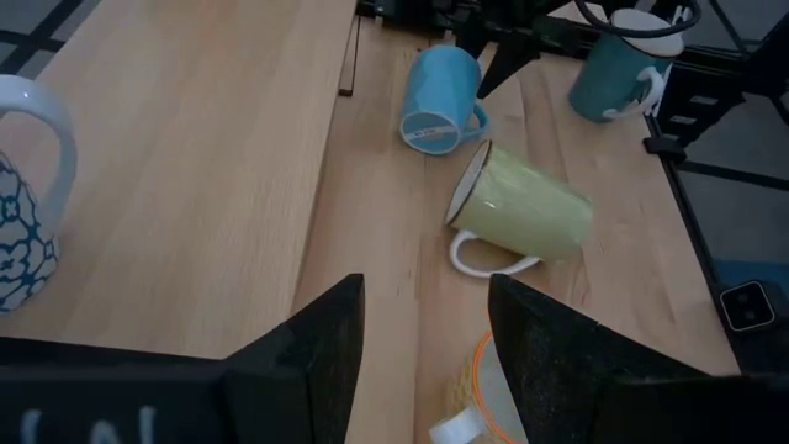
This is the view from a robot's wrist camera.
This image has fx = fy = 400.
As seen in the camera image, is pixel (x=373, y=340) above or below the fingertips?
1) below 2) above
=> 1
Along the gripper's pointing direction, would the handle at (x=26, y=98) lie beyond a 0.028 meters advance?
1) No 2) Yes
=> 2
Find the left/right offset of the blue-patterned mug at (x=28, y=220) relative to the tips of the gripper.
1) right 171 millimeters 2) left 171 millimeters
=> 2
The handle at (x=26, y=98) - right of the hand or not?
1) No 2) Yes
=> 1
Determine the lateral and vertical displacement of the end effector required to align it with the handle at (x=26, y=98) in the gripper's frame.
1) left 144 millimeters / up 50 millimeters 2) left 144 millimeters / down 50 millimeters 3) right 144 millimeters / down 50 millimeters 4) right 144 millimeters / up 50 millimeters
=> 1
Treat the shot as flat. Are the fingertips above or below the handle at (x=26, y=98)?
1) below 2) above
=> 1
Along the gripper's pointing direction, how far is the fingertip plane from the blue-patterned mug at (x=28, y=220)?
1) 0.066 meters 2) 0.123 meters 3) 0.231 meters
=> 1
